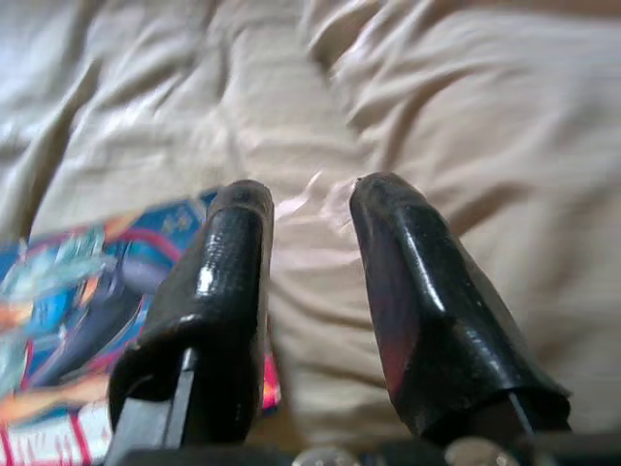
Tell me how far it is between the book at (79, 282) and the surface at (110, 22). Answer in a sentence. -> The vector from the book at (79, 282) to the surface at (110, 22) has a length of 33.9 cm.
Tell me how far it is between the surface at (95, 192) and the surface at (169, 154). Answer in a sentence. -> The vector from the surface at (95, 192) to the surface at (169, 154) has a length of 6.2 cm.
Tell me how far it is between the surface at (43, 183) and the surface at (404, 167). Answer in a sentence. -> The vector from the surface at (43, 183) to the surface at (404, 167) has a length of 27.3 cm.
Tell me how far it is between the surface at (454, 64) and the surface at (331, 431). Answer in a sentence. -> The vector from the surface at (454, 64) to the surface at (331, 431) has a length of 21.6 cm.
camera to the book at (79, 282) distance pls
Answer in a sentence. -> In camera coordinates, the book at (79, 282) has a depth of 24.3 cm.
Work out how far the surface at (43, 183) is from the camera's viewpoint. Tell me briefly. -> The depth of the surface at (43, 183) is 30.2 cm.
